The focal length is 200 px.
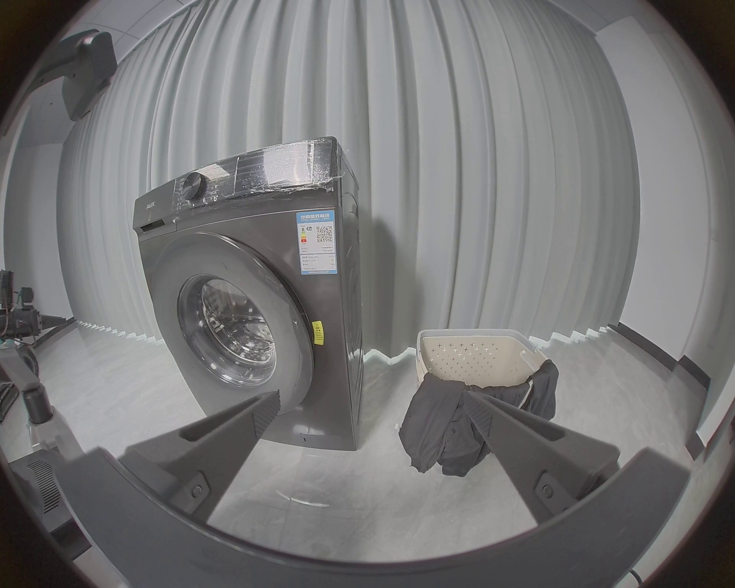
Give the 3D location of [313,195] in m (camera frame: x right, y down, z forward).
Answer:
(-0.092, -0.164, 0.306)

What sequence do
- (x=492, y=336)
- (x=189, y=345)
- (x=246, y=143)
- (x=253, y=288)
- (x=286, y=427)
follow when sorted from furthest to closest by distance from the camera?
(x=246, y=143) → (x=492, y=336) → (x=286, y=427) → (x=189, y=345) → (x=253, y=288)

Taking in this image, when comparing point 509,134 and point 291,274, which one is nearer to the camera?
point 291,274

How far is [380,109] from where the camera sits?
0.682 meters

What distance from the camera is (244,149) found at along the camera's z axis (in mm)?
740

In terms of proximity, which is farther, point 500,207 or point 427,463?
point 500,207

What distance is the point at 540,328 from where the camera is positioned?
1038mm

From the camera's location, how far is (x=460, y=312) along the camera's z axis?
39.25 inches

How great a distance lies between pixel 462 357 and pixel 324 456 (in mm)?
594

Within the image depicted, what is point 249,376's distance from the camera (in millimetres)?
474

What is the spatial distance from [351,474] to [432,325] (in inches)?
29.72

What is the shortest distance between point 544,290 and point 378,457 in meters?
1.260

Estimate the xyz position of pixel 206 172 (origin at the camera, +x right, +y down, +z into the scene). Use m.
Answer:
(-0.324, -0.245, 0.291)

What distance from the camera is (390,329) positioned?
98.7cm

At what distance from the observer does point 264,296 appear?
33.9 centimetres

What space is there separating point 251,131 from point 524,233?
1431 millimetres

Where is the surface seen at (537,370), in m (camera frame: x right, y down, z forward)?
(0.484, 0.221, 0.443)

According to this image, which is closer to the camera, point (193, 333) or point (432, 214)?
point (193, 333)

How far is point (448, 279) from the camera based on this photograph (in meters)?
0.890

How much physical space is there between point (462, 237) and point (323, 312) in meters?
0.809

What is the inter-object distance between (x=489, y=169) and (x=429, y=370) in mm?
893

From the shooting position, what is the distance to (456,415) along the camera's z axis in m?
0.406

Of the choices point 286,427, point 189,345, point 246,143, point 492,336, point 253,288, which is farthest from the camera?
point 246,143
